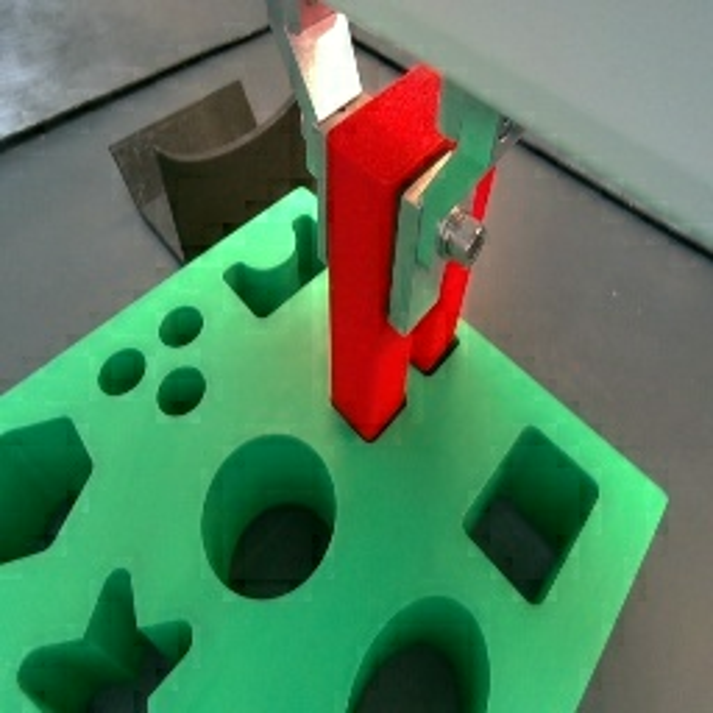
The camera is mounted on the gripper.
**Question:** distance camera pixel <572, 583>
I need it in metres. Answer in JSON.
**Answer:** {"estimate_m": 0.157}

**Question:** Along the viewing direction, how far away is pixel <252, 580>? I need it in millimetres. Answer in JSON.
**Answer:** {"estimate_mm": 205}

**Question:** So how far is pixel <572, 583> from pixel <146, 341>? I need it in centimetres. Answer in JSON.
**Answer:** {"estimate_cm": 20.1}

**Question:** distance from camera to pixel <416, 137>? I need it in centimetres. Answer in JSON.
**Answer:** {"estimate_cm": 12.3}

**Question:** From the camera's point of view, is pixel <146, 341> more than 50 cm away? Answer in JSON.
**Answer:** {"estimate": false}

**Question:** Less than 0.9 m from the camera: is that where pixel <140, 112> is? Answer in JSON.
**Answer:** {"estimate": true}

